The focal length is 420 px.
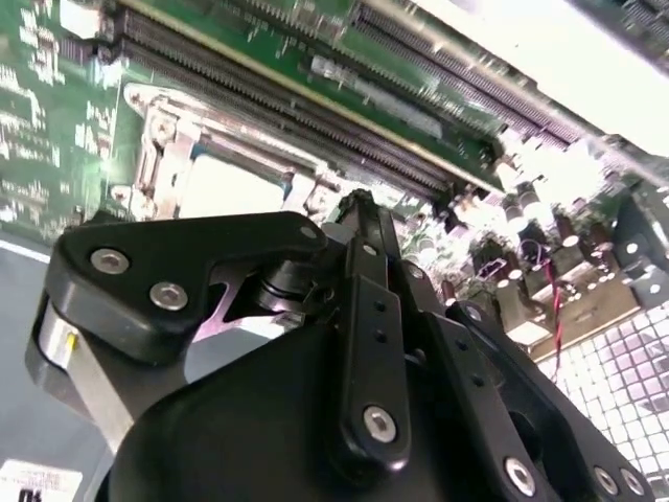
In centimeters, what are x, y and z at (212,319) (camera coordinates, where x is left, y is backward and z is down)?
(2.9, -9.8, 1.7)

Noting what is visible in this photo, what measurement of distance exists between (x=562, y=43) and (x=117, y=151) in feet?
0.563

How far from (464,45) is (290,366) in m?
0.063

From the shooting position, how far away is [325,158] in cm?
16.9

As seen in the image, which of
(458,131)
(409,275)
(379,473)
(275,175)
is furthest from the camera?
(275,175)

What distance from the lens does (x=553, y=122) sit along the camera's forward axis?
14.0cm

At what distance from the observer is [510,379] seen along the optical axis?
0.105m

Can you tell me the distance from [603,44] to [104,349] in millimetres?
99

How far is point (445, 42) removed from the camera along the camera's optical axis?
0.219 feet

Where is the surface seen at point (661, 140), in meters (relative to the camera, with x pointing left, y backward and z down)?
(-0.062, -0.077, -0.020)

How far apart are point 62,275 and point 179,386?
0.027 metres

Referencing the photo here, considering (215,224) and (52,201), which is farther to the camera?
(52,201)

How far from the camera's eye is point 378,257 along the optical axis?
12.6 cm

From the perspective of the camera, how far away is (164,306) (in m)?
0.072

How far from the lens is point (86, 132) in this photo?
172 millimetres

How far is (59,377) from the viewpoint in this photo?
3.17 inches

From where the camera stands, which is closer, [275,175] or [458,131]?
[458,131]

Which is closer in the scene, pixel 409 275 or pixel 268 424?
pixel 268 424

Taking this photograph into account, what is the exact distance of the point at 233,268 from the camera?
0.095 m

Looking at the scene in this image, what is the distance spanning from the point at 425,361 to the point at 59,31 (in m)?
0.162

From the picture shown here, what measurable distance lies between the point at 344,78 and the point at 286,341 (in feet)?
0.282

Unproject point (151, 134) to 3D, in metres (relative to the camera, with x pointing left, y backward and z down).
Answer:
(0.073, -0.164, -0.045)

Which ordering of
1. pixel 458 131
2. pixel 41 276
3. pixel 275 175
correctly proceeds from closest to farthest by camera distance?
1. pixel 458 131
2. pixel 275 175
3. pixel 41 276
